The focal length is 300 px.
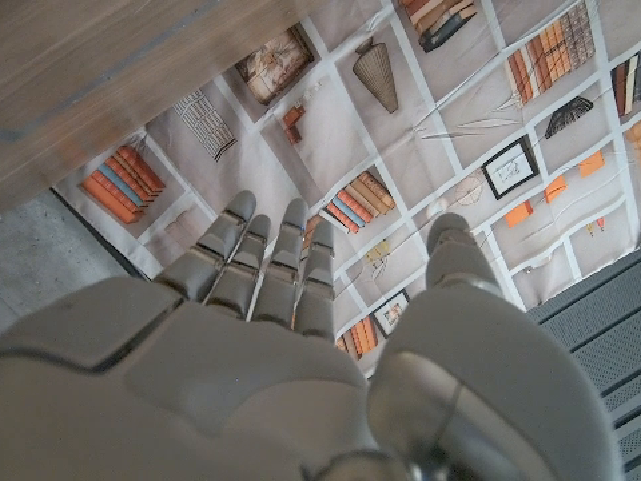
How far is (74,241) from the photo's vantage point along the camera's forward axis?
616 mm

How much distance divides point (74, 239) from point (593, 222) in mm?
1239

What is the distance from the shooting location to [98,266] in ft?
2.089

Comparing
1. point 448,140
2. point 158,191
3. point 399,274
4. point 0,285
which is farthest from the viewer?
point 399,274

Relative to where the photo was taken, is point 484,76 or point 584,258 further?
point 584,258

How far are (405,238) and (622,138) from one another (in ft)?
1.789

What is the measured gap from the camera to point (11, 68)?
0.713ft

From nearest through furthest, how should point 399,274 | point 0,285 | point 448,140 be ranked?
point 0,285, point 448,140, point 399,274

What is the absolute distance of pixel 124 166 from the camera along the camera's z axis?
0.582 metres

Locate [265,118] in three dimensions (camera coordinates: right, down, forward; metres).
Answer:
(-0.113, -0.226, 0.599)

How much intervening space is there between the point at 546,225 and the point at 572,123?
21.9 centimetres

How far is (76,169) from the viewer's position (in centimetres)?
55.4

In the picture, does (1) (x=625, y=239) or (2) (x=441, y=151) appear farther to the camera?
(1) (x=625, y=239)

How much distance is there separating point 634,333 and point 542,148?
1.222 meters

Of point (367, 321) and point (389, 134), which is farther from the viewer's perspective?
point (367, 321)

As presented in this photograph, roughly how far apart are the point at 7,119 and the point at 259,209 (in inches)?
16.39

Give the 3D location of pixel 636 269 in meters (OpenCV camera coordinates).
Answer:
(1.463, 0.126, 1.439)

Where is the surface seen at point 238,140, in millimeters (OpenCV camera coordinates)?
(-169, -186, 604)

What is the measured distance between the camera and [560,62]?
2.171 feet

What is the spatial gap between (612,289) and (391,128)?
1.495 meters

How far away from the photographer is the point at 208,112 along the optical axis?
580 millimetres

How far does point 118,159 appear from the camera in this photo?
576mm

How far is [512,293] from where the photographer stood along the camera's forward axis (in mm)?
820
